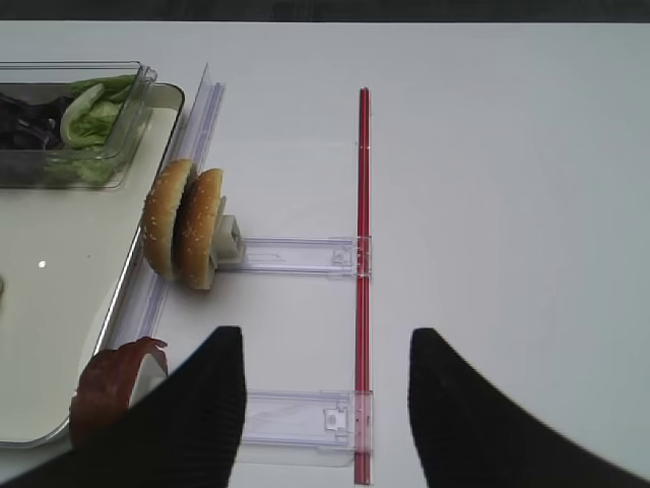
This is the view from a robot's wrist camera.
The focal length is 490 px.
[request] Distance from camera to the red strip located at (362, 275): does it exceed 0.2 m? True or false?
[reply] true
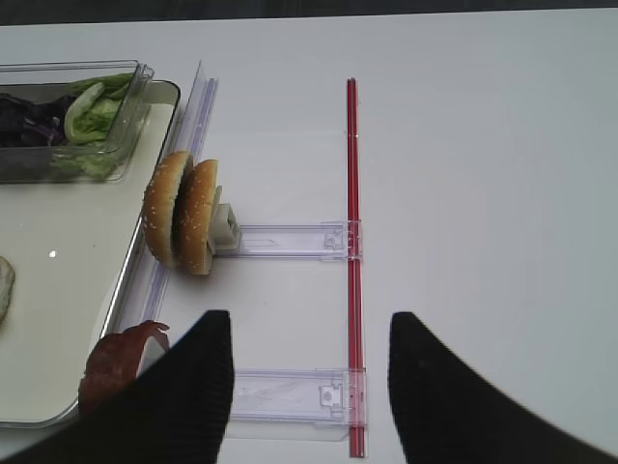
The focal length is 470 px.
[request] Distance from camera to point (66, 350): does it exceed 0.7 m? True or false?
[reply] false
